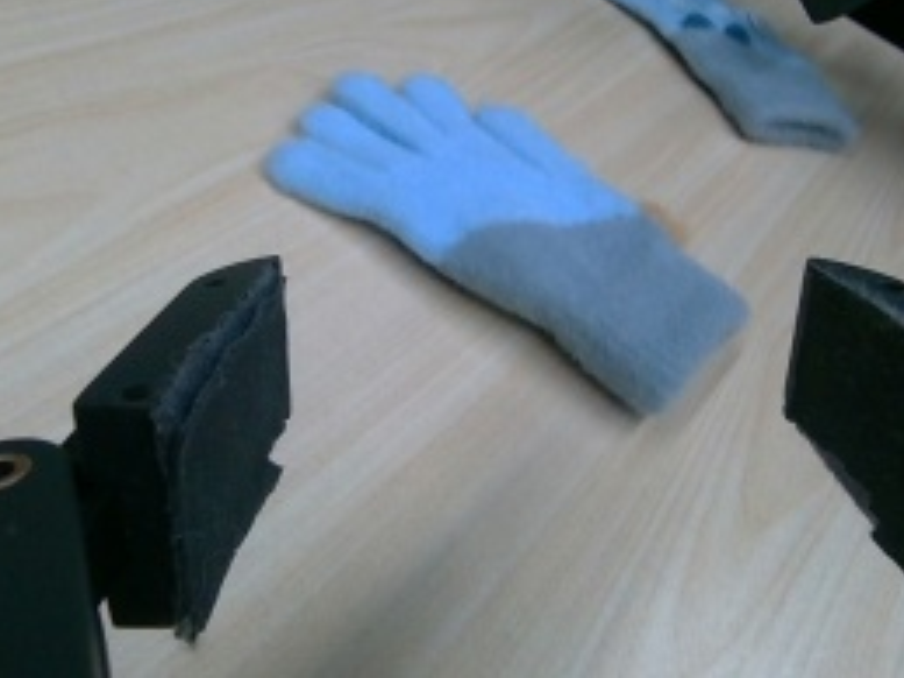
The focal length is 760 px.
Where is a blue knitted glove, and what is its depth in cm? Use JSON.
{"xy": [434, 169], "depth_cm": 21.2}
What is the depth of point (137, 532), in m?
0.067
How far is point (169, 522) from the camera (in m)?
0.066
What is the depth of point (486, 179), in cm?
21.4
